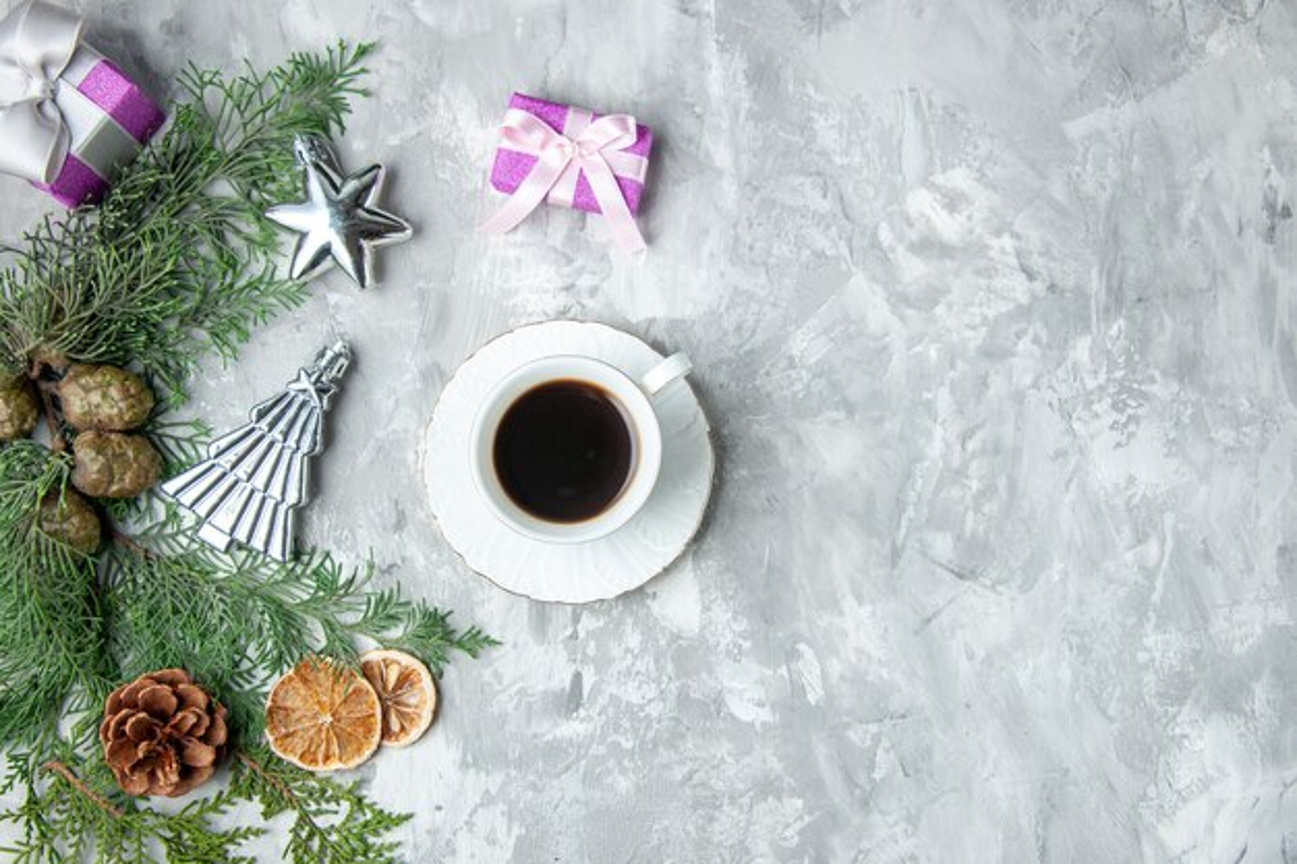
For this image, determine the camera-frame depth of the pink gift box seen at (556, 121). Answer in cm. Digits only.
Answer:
95.0
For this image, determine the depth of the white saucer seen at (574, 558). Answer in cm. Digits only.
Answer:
94.0
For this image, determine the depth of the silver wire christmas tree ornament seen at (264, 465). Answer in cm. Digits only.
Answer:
94.9
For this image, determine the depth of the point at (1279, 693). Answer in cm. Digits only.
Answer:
98.6
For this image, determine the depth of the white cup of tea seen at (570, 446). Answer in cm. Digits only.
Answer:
91.4
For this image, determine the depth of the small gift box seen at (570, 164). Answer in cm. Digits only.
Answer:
94.6
